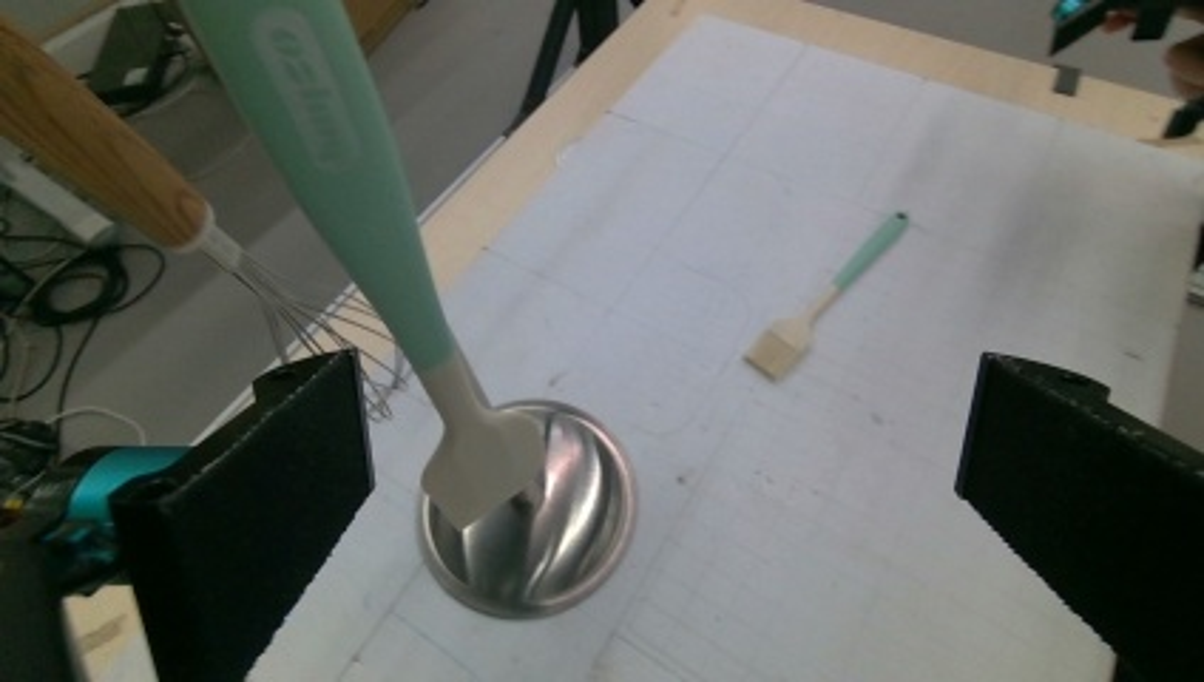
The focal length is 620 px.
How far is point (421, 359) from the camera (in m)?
0.232
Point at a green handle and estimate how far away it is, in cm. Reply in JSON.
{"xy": [282, 46], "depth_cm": 13.1}
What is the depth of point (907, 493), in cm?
40.4
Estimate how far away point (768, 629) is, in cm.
36.8
